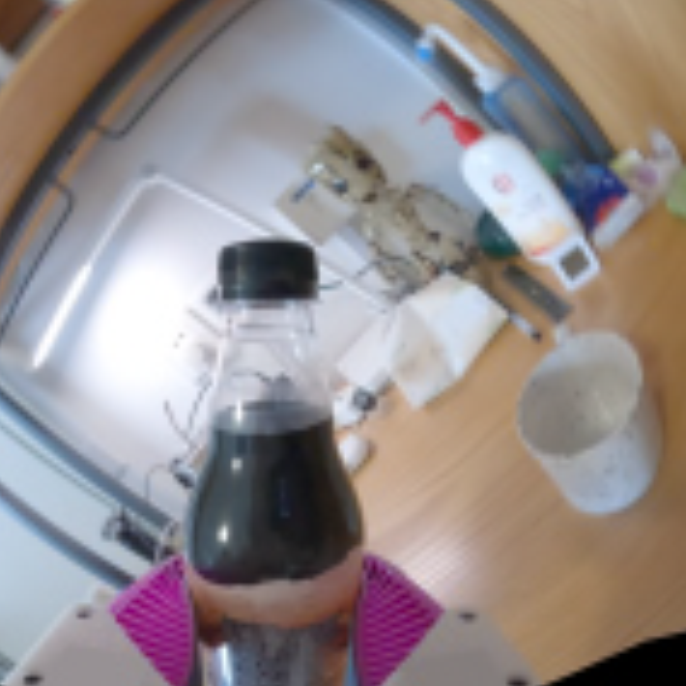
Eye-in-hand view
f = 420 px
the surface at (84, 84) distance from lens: 34.8 centimeters.
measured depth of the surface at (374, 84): 53.6 centimeters.
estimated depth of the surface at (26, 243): 47.5 centimeters.
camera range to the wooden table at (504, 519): 25.9 centimeters.
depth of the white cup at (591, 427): 24.2 centimeters.
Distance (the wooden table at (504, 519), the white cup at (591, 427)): 8.7 centimeters.
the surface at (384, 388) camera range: 50.8 centimeters.
